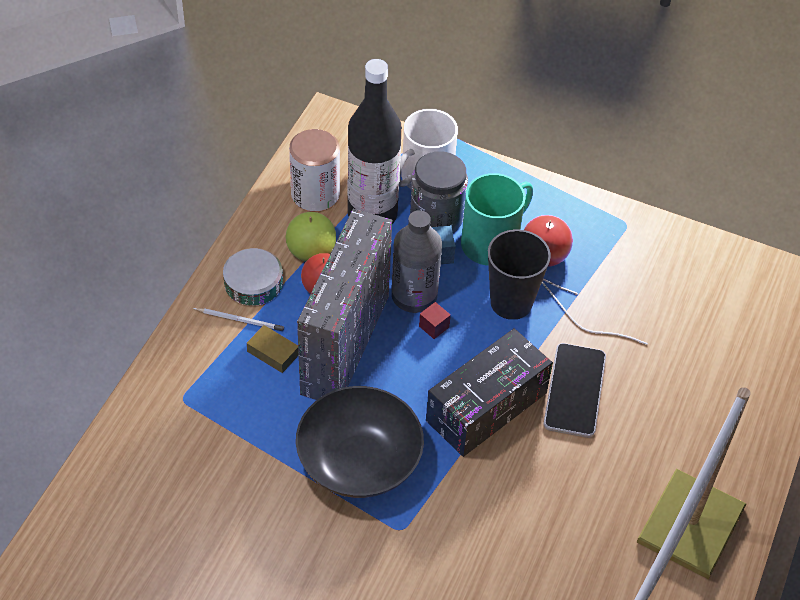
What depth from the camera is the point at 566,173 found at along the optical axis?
350.1 cm

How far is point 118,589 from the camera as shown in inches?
71.08

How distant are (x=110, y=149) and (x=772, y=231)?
159.5 centimetres

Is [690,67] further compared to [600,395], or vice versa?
[690,67]

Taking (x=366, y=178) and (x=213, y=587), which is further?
(x=366, y=178)

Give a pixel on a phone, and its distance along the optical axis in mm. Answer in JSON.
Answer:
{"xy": [575, 390], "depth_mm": 2000}

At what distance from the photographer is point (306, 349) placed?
1.896m

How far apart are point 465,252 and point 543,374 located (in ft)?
0.917

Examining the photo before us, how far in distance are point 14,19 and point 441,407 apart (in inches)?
88.61

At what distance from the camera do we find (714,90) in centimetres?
369.1

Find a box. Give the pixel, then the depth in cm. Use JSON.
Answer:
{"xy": [344, 305], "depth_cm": 186.9}

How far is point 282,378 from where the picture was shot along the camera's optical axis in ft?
6.578

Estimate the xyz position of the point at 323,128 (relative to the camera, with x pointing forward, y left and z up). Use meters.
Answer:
(2.298, 0.122, 0.273)

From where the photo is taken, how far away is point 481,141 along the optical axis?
3556mm

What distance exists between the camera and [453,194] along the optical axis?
2.101 metres

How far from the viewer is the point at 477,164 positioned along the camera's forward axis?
2.261 m

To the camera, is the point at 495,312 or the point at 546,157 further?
the point at 546,157

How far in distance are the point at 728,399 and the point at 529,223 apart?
1.250ft

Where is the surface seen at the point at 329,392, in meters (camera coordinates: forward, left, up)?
(1.935, 0.094, -0.124)
